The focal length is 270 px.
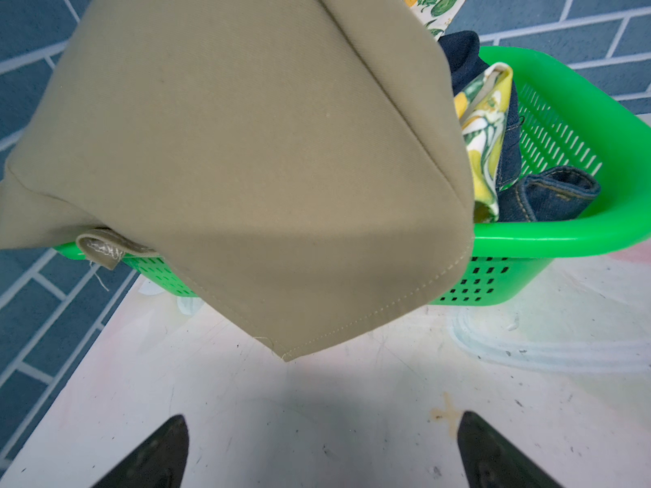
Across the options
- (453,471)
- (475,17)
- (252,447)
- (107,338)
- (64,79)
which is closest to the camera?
(64,79)

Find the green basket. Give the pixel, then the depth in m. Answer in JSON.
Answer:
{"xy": [638, 202], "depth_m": 0.118}

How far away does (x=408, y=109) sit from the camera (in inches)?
3.52

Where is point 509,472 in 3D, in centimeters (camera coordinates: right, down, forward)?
(4.5, 5.3, 6.5)

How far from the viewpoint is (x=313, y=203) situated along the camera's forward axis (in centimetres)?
10.2

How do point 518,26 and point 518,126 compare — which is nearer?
point 518,126

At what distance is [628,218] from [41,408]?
0.446m

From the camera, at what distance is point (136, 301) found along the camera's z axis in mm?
257

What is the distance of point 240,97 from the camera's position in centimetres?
9.3

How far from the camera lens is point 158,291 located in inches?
10.28

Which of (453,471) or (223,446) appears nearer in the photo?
(453,471)

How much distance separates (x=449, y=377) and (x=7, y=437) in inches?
14.40

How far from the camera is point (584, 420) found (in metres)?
0.145

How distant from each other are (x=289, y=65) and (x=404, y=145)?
0.044 m

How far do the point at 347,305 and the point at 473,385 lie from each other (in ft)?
0.349

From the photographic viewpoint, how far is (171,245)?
0.371ft

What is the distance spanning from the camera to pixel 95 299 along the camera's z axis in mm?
311

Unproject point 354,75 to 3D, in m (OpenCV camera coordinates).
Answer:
(0.009, -0.049, 0.087)
